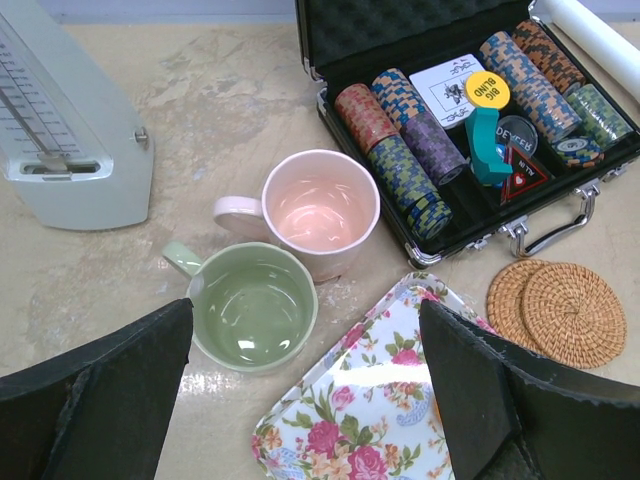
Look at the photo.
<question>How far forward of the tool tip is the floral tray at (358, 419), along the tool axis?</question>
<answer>approx. 2.3 centimeters</answer>
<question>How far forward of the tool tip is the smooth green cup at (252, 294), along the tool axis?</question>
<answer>approx. 11.1 centimeters</answer>
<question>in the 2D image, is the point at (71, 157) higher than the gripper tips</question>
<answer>yes</answer>
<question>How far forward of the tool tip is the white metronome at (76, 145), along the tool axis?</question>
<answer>approx. 16.5 centimeters</answer>
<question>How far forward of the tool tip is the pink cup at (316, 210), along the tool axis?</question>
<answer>approx. 18.9 centimeters</answer>
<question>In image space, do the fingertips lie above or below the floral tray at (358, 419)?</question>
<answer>above</answer>
